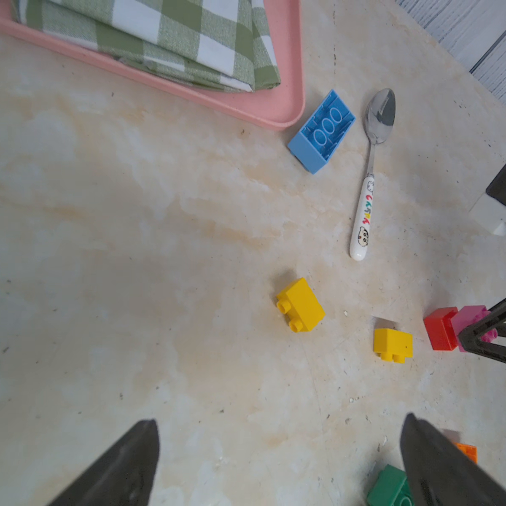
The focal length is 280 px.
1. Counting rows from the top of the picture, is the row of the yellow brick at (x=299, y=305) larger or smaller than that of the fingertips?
The row number is smaller for the yellow brick at (x=299, y=305).
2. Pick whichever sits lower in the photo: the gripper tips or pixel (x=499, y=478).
Pixel (x=499, y=478) is lower in the photo.
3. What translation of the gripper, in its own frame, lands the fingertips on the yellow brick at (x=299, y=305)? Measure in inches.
Shift 0.7 inches to the right, 1.0 inches down and 4.2 inches forward.
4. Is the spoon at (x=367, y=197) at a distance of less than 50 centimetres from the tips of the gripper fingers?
Yes.
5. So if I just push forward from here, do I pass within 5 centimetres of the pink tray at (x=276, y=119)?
No.
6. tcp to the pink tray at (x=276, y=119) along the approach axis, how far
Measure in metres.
Something like 0.200 metres.
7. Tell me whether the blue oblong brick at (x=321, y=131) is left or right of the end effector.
right
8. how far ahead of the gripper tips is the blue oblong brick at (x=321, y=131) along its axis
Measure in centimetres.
About 19.2 centimetres.
